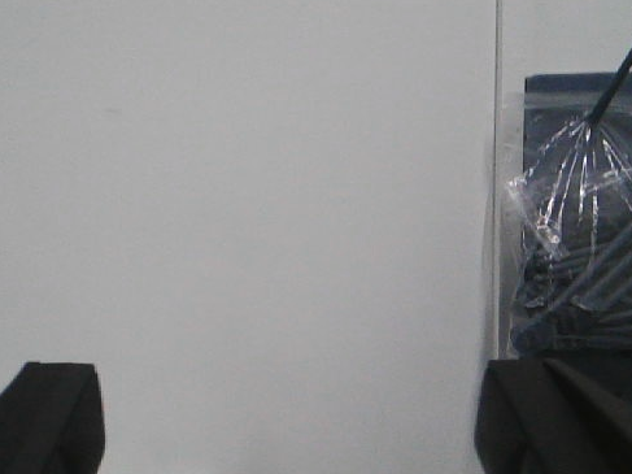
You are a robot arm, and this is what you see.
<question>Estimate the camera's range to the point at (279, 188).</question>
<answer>68.8 cm</answer>
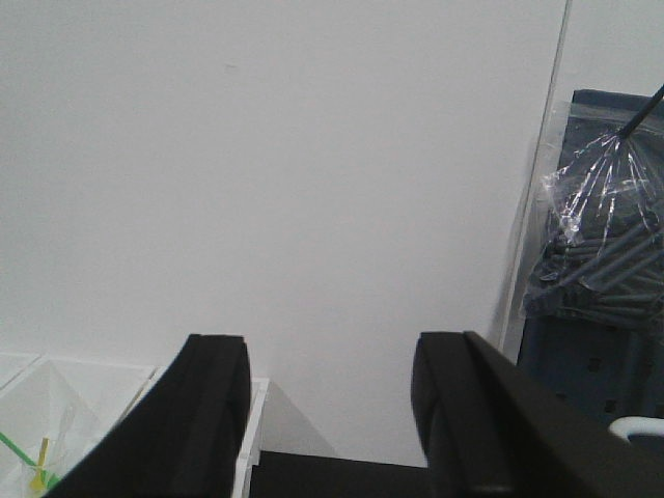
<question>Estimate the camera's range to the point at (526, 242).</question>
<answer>67.5 cm</answer>
